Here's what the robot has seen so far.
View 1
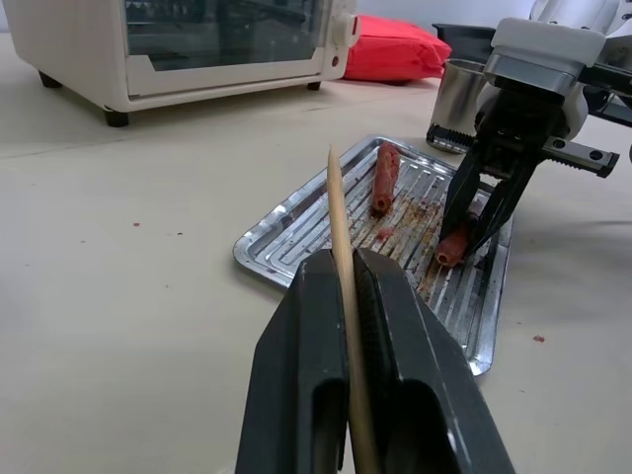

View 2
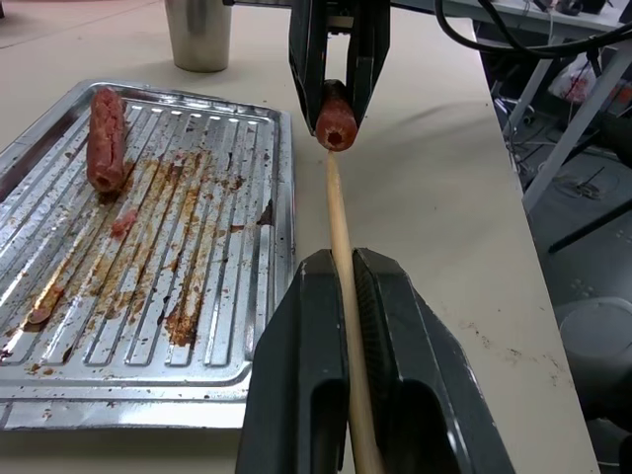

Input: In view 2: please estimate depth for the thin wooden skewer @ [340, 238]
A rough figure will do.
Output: 11 centimetres
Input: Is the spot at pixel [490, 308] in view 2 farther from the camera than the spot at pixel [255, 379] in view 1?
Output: yep
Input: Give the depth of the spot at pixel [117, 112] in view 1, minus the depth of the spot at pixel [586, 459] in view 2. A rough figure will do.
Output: 19 centimetres
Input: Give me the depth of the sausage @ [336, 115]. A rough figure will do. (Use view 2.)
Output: 18 centimetres
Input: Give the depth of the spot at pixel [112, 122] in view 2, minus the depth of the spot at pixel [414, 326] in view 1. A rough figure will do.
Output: 15 centimetres
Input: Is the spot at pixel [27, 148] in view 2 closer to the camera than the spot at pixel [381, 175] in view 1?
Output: yep
